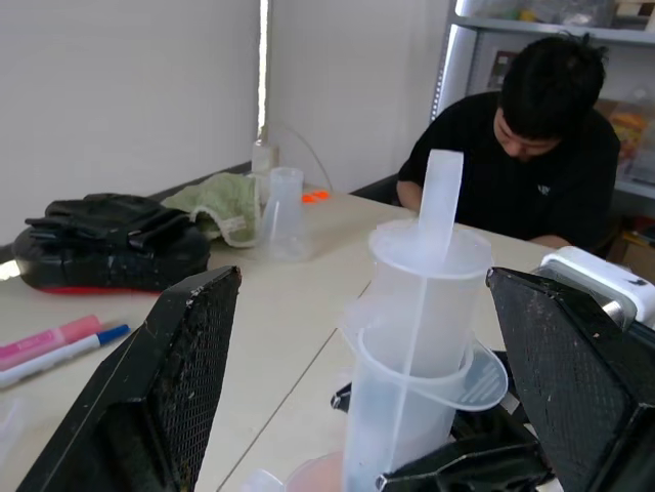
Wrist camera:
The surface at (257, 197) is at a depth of 0.67 meters.
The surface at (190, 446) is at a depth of 0.07 meters.
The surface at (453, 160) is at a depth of 0.11 meters.
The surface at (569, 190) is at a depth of 0.93 meters.
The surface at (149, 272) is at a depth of 0.47 meters.
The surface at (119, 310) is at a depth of 0.46 meters.
